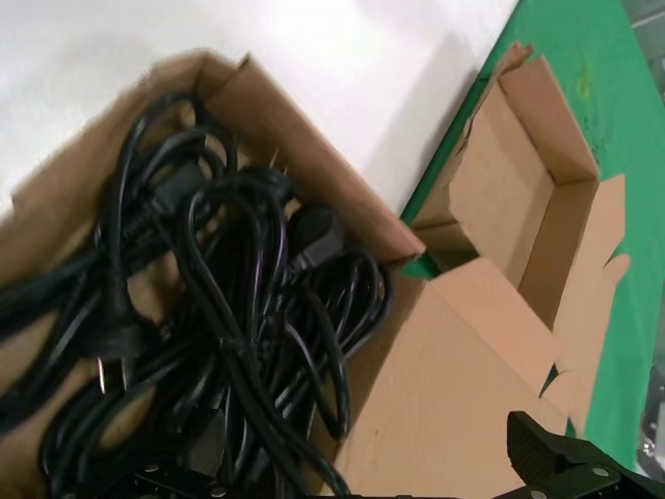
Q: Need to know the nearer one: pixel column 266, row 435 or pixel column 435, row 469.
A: Pixel column 266, row 435
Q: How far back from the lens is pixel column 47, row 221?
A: 7.1 inches
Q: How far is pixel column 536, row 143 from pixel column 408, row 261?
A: 11.9 inches
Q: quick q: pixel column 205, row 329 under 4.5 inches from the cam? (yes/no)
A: No
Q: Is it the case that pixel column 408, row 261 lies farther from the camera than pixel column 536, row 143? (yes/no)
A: No
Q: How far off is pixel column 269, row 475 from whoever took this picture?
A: 8.7 inches
